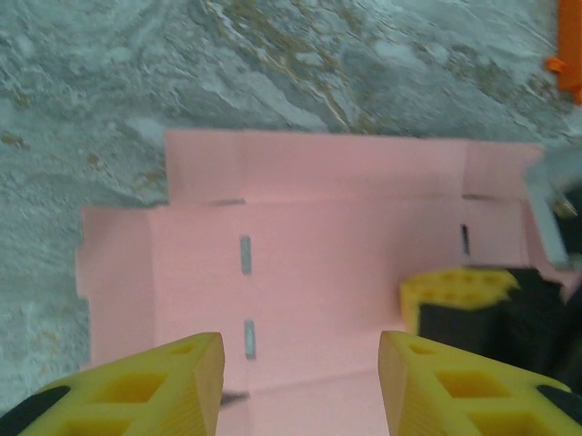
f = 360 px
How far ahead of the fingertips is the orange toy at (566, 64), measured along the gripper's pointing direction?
Looks like 223 millimetres.
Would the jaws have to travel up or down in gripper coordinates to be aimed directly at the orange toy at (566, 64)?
Move the gripper up.
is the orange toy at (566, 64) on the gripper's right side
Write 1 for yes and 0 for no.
1
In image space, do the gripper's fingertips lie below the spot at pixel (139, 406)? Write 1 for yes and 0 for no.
0.
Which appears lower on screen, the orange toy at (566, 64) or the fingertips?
The fingertips are lower in the picture.
